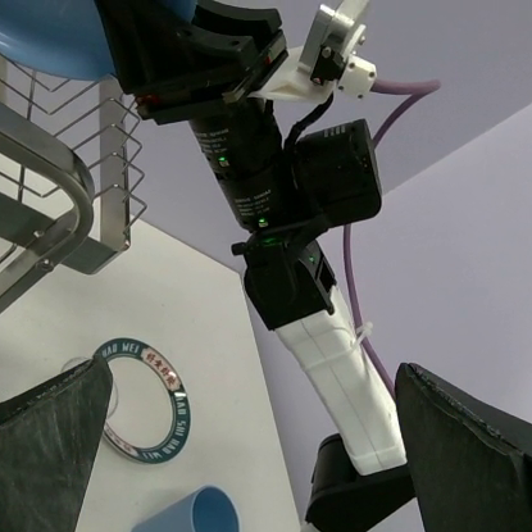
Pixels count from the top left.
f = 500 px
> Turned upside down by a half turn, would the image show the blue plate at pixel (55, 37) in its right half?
yes
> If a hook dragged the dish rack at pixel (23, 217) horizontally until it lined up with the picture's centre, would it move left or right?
right
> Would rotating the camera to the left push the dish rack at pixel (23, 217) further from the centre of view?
no
